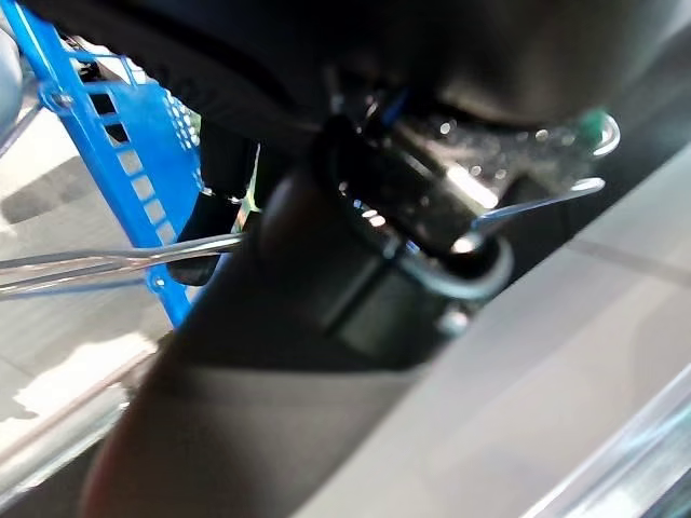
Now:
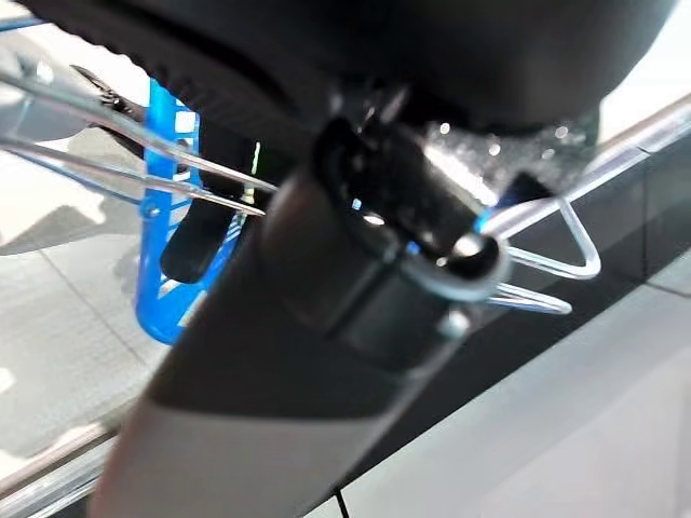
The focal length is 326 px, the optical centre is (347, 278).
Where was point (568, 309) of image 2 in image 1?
hidden
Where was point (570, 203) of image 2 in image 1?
hidden
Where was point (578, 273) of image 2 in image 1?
hidden
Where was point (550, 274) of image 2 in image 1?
hidden
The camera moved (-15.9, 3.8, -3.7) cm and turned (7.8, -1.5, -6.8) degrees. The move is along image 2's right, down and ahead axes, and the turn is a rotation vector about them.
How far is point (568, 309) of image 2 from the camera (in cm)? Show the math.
In image 1: hidden, so can't triangulate
Depth ≈ 65.4 cm
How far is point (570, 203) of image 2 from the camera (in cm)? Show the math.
In image 1: hidden, so can't triangulate
Depth ≈ 56.8 cm
